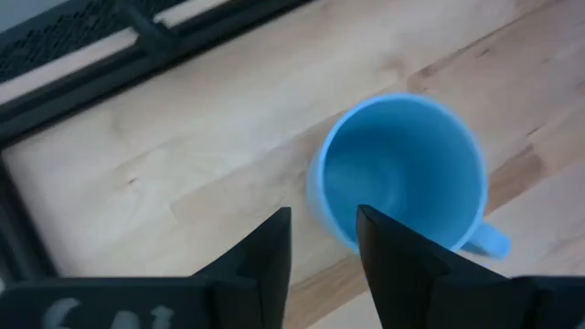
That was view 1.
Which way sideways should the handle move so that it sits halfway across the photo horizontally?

Left

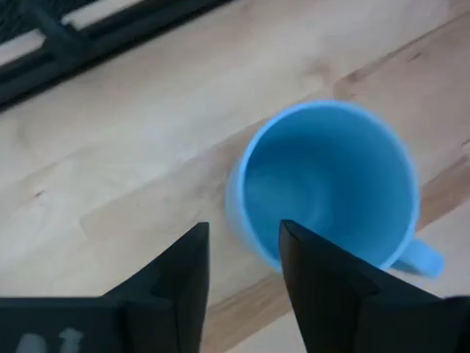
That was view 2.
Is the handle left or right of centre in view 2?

Right

